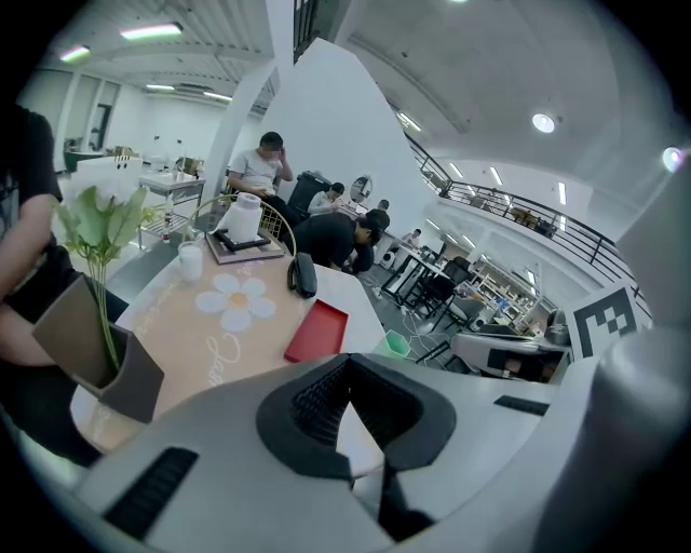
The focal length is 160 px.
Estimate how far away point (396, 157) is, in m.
2.848
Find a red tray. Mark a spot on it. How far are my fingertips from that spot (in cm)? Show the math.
Where the fingertips would meet: pixel (357, 349), depth ≈ 11.0 cm
Red tray: pixel (320, 333), depth ≈ 36.0 cm
Ahead = object depth − fingertip depth = 36.0 − 11.0 = 25.0 cm
Right of the fingertips ≈ -6.9 cm
Down from the fingertips ≈ 8.1 cm
Straight-line distance = √(ahead² + right² + down²) = √(25.0² + (-6.9)² + 8.1²) = 27.2 cm
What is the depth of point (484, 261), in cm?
373.4
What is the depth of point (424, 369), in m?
0.077
